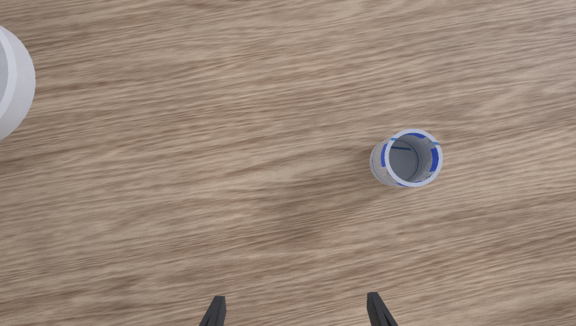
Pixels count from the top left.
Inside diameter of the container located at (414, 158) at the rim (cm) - 2.9 centimeters
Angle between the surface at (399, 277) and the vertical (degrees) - 90 degrees
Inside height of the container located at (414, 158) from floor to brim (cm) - 3.3 centimeters
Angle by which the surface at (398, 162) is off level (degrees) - 0 degrees
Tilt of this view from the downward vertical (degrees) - 4 degrees
